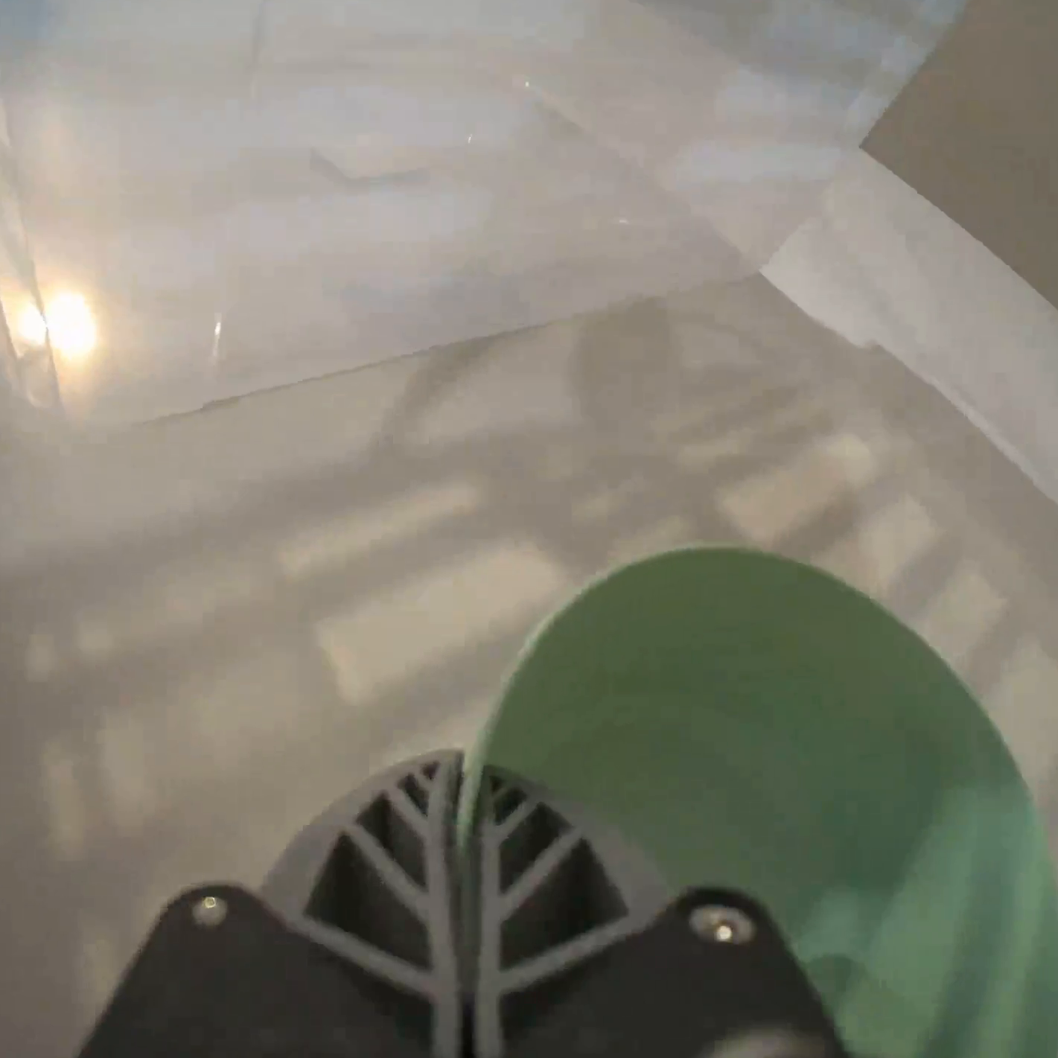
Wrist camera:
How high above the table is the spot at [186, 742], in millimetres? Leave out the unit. 0
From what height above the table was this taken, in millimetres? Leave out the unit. 146
